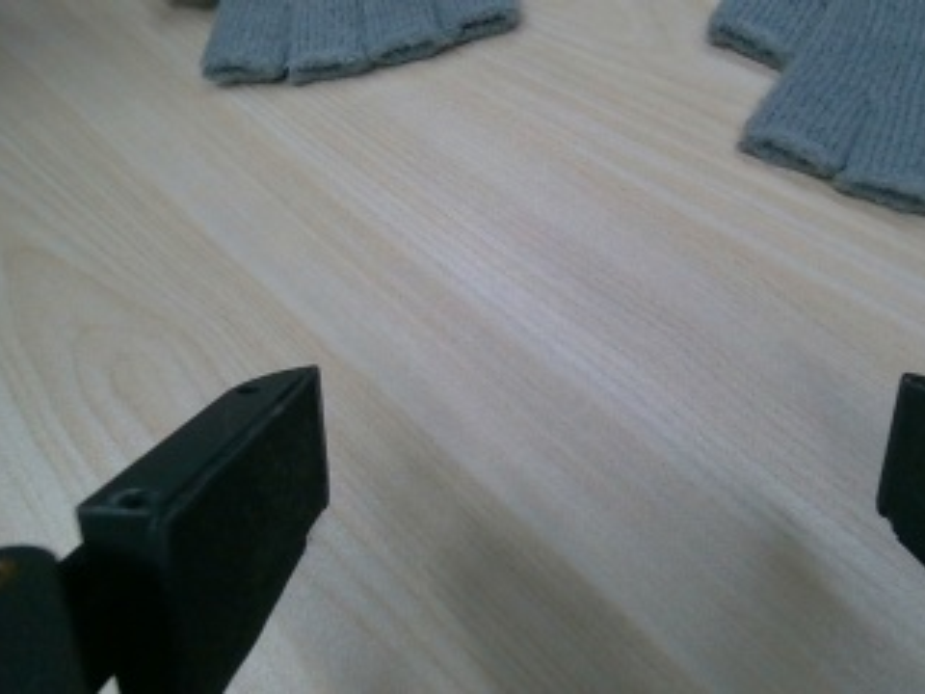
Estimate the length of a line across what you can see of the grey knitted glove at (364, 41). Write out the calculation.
True size ≈ 7.5 cm
Opposite edges: (209, 41), (463, 41)
Apparent size = 463 − 209 = 254 px
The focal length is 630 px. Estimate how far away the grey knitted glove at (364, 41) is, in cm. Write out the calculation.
Distance from the camera = focal length × true size ÷ apparent size = 630 × 7.5 ÷ 254 = 18.6 cm
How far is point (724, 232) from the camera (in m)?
0.151
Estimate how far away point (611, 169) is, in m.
0.162
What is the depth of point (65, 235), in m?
0.165
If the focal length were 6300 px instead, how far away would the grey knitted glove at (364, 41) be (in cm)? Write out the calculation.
Distance from the camera = focal length × true size ÷ apparent size = 6300 × 7.5 ÷ 254 = 186.0 cm
